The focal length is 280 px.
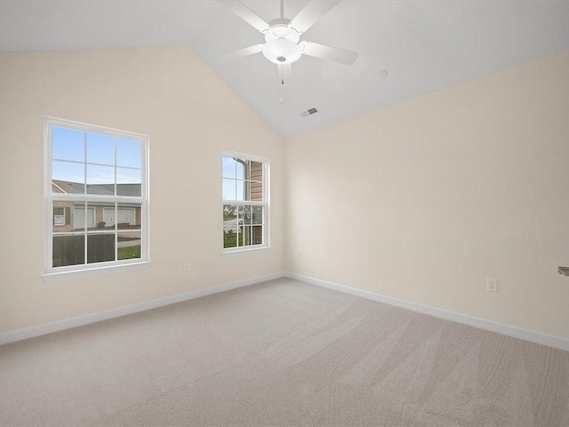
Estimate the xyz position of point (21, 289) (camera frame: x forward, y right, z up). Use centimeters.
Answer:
(261, -240, -70)

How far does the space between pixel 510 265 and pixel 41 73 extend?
189 inches

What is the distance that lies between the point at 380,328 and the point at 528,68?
2783 millimetres

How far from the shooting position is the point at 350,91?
345 centimetres

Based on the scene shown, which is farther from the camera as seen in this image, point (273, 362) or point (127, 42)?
point (127, 42)

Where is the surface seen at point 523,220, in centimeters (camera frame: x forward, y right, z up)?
(256, 222, -6)

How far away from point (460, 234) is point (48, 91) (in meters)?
4.36

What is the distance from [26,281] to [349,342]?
119 inches

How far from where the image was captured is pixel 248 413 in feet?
5.45

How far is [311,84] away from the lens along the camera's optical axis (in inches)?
140

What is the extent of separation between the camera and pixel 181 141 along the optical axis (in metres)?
3.66

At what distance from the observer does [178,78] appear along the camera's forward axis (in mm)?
3557

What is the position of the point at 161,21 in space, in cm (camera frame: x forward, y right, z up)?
(282, -122, 191)

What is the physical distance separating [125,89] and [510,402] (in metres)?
4.35

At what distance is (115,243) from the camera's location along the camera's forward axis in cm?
325

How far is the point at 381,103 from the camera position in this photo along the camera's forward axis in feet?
11.4

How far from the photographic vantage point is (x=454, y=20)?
2.35m

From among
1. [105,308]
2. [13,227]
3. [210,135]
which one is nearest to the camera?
[13,227]

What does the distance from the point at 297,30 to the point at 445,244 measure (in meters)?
2.59

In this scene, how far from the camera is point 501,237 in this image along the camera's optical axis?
2692mm

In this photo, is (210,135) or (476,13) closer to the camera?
(476,13)

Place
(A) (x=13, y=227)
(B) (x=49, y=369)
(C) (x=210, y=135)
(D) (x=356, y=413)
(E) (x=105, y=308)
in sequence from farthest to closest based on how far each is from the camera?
(C) (x=210, y=135), (E) (x=105, y=308), (A) (x=13, y=227), (B) (x=49, y=369), (D) (x=356, y=413)

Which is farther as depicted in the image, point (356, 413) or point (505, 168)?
point (505, 168)
